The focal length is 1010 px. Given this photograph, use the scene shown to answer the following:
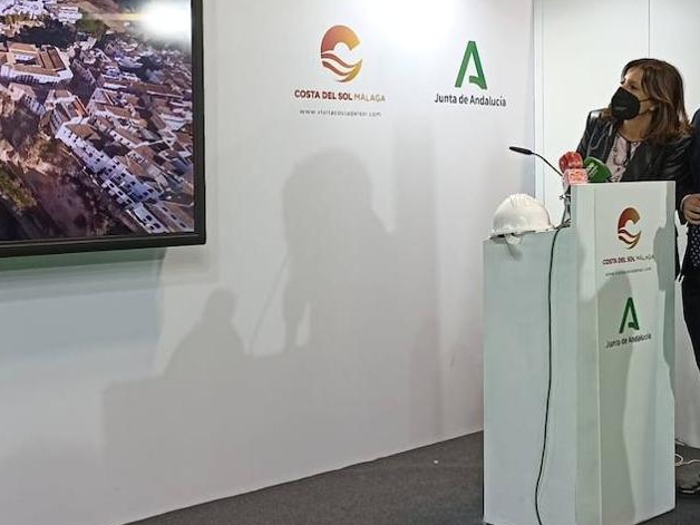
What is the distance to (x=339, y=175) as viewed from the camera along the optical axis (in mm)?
4286

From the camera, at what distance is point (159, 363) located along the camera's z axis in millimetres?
3759

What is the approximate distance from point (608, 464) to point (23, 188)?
81.9 inches

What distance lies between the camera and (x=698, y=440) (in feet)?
14.9

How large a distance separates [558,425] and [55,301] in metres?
1.72

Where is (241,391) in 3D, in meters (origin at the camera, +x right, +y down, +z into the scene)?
(-0.42, 0.51, 4.01)

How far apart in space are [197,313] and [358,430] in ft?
3.25

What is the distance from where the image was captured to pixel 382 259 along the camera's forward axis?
4477 mm

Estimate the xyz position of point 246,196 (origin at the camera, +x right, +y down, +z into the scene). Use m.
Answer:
(-0.40, -0.26, 3.98)

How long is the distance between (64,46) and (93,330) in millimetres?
973

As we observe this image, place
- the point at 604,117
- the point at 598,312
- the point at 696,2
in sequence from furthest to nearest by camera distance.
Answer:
1. the point at 696,2
2. the point at 604,117
3. the point at 598,312

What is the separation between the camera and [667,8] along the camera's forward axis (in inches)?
182

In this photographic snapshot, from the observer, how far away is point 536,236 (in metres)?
3.28

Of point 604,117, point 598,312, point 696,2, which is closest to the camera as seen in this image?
point 598,312

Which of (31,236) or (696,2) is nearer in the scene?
(31,236)

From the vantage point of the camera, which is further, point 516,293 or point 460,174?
point 460,174

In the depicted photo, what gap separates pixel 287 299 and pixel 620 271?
1.41 metres

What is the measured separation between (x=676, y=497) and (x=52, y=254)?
238 centimetres

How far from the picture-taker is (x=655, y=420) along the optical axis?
351 cm

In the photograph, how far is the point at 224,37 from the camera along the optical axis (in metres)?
3.86

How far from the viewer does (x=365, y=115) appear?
4.37 m

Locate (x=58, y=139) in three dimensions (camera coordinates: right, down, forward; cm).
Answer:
(-94, -40, 330)

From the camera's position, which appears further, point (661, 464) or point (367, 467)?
point (367, 467)
